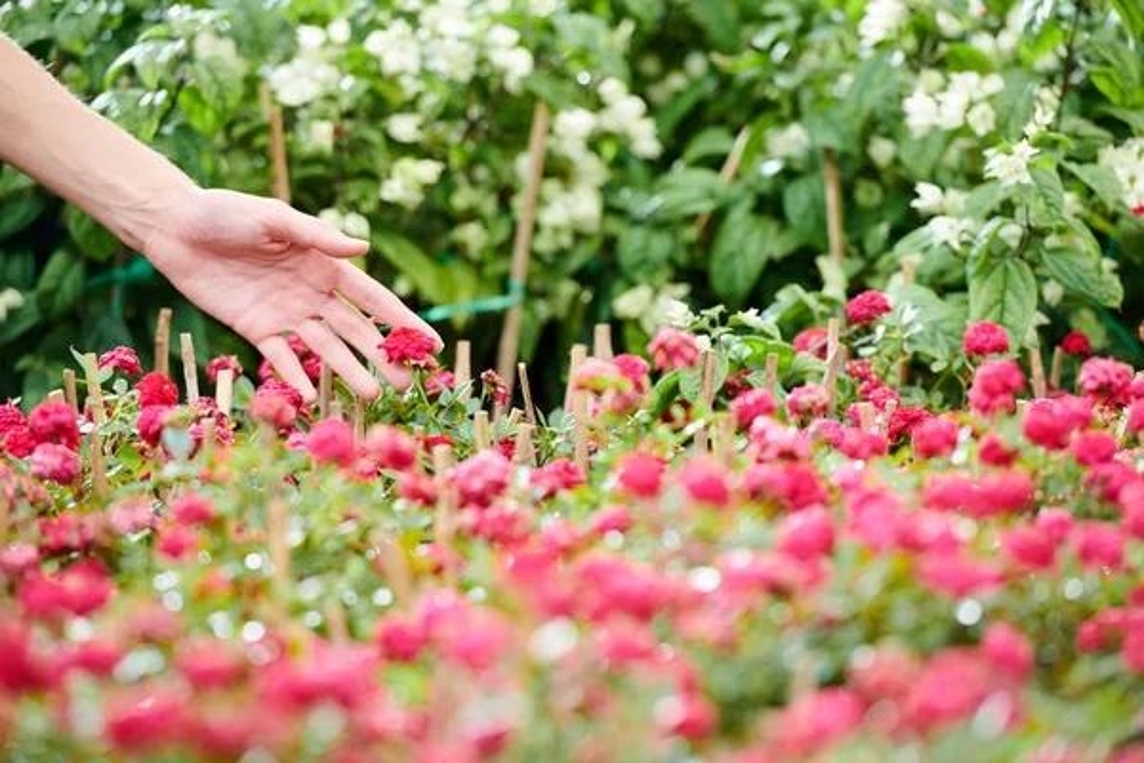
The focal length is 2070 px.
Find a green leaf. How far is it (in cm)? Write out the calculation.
Position in the image: (740, 254)
Edge pixels: (725, 300), (755, 214)
Apparent size = √((755 - 725)² + (300 - 214)²) = 91 px
Physical size ≈ 6.5 cm
Distance = focal length · physical size / apparent size = 2070 · 6.5 / 91 = 147.9 cm
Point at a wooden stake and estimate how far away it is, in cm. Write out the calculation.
Position in the image: (523, 250)
Edge pixels: (511, 391), (542, 102)
Apparent size = √((542 - 511)² + (391 - 102)²) = 291 px
Physical size ≈ 21.1 cm
Distance = focal length · physical size / apparent size = 2070 · 21.1 / 291 = 150.1 cm
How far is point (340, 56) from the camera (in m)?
1.439
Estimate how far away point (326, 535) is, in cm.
82.4
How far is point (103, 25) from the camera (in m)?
1.452
